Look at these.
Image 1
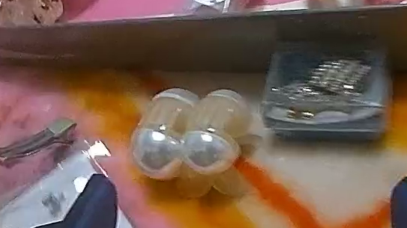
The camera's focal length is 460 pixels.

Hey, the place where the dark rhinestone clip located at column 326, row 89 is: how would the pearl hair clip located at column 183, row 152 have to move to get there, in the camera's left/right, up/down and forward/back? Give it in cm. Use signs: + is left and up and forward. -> (-5.0, +2.2, +0.3)
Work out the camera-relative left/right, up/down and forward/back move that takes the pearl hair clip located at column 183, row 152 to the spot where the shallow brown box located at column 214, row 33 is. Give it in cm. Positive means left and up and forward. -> (-0.9, +4.3, +2.3)
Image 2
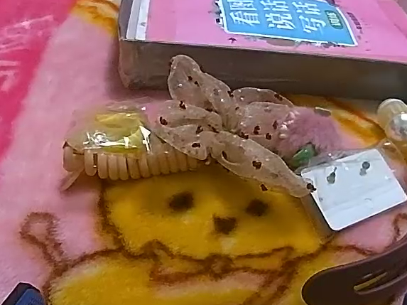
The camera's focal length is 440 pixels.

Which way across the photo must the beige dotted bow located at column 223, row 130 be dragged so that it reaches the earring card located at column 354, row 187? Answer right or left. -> right
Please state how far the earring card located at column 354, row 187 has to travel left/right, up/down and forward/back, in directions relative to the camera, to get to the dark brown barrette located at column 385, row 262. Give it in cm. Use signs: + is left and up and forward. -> (-0.6, -3.6, -3.8)
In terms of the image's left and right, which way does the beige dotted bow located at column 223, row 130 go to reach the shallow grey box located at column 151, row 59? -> left
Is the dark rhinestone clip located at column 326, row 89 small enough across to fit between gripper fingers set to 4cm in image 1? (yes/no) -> Yes
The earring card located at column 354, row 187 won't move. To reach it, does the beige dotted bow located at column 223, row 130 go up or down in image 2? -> down
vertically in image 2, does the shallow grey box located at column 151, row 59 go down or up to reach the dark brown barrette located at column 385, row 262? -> down
